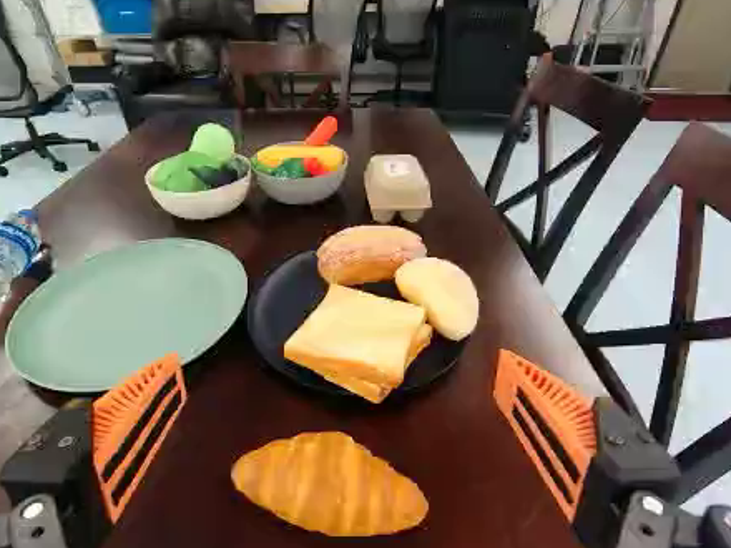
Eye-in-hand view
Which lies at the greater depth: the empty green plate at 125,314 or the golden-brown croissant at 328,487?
empty green plate
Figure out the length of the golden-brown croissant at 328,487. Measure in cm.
13.3
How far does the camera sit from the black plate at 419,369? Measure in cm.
38.7
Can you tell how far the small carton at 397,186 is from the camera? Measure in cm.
59.7
